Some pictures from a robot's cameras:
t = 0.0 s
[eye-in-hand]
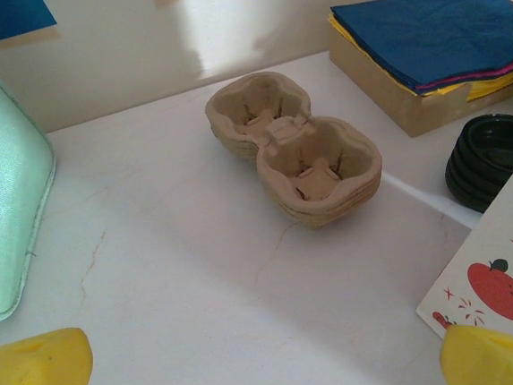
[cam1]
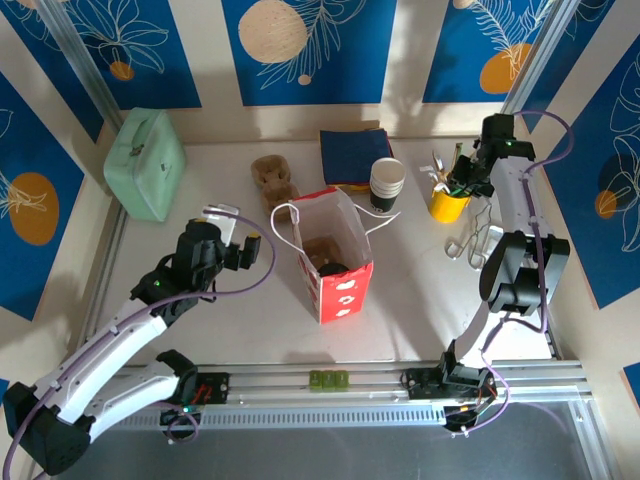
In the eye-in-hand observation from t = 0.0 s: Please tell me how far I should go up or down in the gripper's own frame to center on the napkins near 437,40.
79 millimetres up
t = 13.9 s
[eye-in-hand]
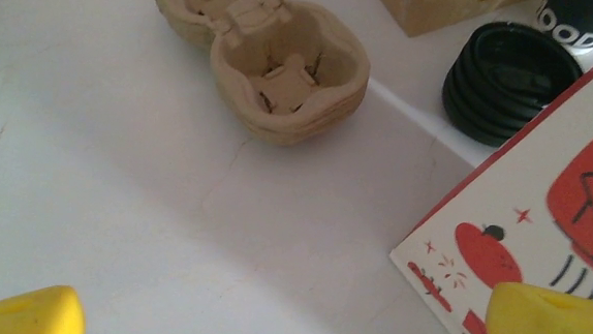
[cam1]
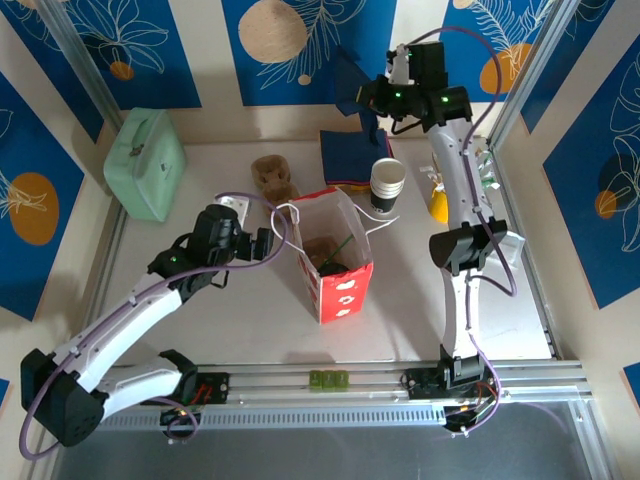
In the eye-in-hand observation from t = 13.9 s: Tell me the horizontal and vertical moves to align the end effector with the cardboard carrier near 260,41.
16 millimetres left / 13 millimetres up
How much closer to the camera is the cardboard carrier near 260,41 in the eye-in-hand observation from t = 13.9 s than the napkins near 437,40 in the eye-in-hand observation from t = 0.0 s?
91 millimetres
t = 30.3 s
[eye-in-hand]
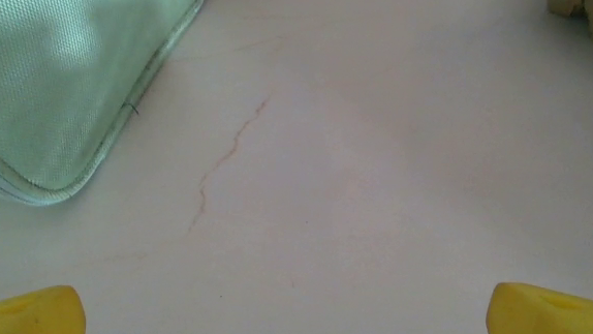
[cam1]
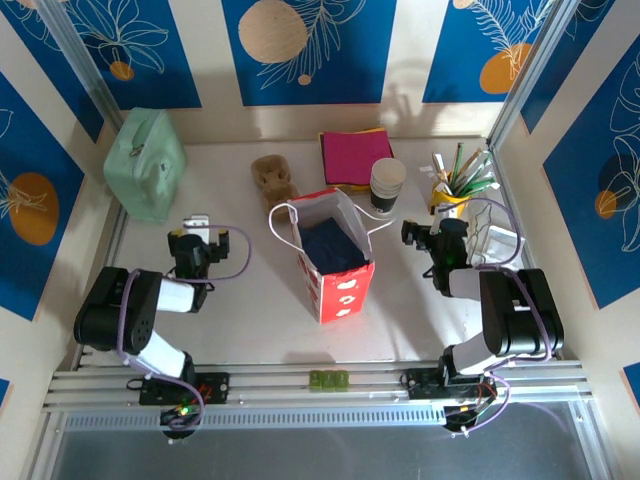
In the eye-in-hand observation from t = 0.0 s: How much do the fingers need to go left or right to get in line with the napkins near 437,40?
207 millimetres right
